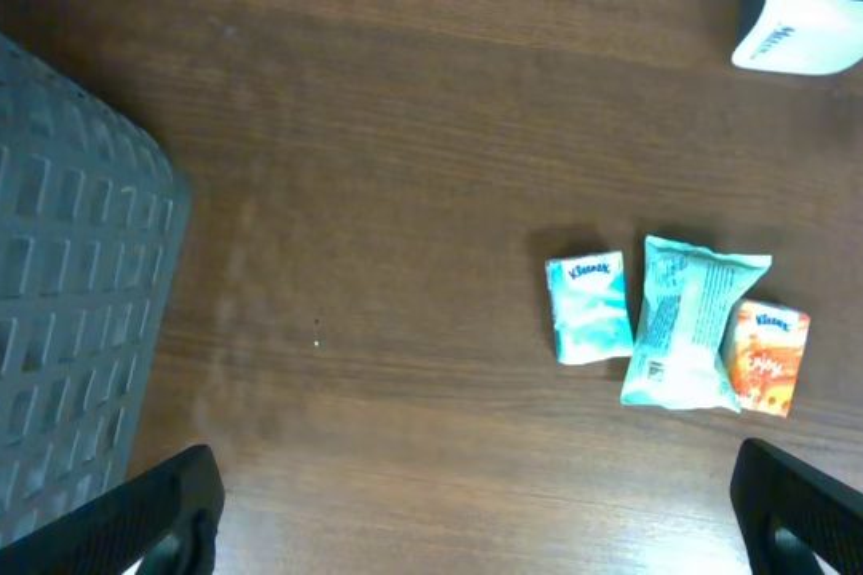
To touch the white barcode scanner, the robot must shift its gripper 22cm to the right, 7cm up and 31cm forward.
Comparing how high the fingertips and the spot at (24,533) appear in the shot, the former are higher.
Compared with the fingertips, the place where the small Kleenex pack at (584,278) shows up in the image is higher.
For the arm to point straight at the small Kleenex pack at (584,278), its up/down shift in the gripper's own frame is 8cm down.
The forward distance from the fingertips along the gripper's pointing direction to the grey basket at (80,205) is 17cm.
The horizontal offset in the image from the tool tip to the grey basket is 20cm to the left.
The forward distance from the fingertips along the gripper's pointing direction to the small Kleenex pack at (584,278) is 26cm.
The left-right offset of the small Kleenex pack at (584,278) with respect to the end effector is 7cm to the right.
